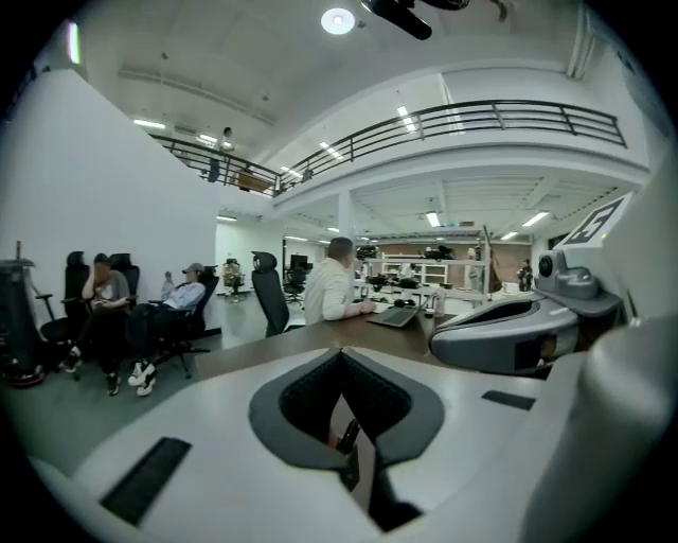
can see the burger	false
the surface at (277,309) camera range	3.8ft
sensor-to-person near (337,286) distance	3.1ft
